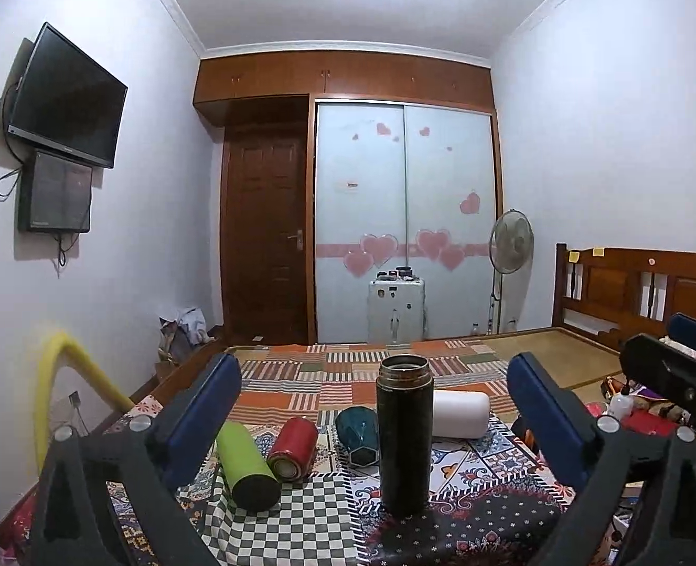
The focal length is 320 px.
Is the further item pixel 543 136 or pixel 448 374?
pixel 543 136

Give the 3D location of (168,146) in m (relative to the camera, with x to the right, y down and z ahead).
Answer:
(-1.306, -0.941, 1.889)

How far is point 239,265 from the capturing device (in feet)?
9.775

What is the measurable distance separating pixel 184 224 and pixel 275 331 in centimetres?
131.7

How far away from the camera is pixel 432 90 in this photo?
2.243 m

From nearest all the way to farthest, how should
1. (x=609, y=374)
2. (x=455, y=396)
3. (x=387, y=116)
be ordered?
(x=455, y=396)
(x=609, y=374)
(x=387, y=116)

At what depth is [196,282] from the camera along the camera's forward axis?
2.608m

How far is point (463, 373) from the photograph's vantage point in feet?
3.932

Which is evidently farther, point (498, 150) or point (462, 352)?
point (498, 150)

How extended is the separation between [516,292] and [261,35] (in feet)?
9.440

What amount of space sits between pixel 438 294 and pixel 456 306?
0.184 m

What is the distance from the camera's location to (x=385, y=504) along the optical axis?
1.102 feet

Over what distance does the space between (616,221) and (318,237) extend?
77.78 inches

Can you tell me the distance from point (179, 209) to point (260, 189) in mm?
901

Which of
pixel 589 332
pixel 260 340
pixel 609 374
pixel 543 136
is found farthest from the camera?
pixel 260 340

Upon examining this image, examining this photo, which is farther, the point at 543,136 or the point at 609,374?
the point at 543,136

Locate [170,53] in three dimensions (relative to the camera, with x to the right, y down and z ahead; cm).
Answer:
(-129.9, -156.5, 157.6)

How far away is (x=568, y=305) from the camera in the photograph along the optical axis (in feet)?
5.184

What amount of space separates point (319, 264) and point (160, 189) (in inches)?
51.23

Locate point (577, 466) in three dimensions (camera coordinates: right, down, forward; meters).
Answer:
(0.060, 0.051, 0.060)

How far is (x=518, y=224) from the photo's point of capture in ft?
6.226

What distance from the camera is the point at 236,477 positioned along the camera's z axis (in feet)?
1.090

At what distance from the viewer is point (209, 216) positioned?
9.399 feet
